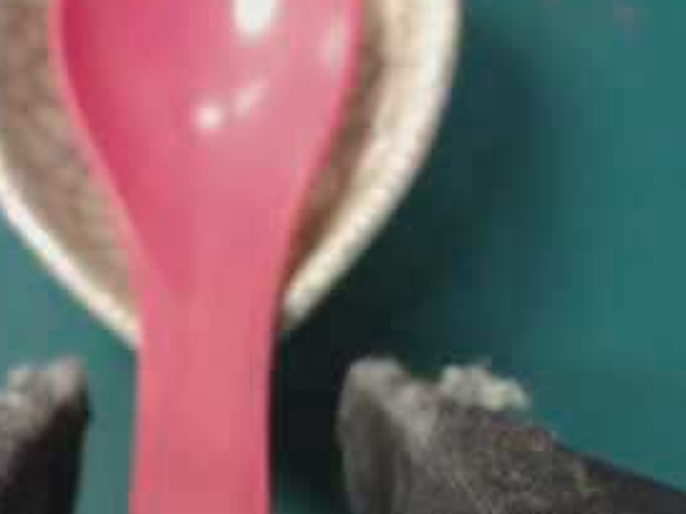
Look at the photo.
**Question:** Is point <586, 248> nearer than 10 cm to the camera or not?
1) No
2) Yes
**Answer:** 1)

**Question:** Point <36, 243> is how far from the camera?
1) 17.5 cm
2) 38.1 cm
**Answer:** 1)

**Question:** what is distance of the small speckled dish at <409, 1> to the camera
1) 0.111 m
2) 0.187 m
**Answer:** 2)

